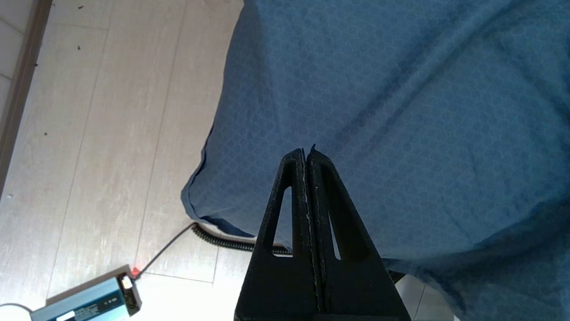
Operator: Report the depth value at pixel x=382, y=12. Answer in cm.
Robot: ~25.6 centimeters
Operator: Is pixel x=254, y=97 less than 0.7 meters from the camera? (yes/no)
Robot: yes
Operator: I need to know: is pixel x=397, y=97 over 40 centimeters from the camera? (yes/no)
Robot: no
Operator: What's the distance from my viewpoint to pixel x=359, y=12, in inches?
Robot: ~10.1 inches
